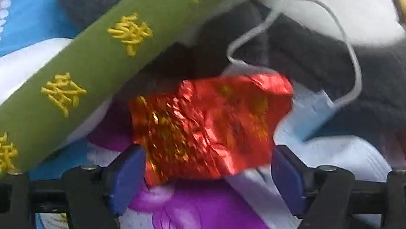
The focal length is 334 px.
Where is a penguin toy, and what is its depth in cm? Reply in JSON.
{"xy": [365, 44], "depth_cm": 18.5}
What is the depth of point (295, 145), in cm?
19.0
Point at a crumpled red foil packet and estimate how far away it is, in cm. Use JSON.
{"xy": [210, 126], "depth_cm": 17.8}
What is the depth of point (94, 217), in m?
0.071
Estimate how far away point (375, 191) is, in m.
0.085
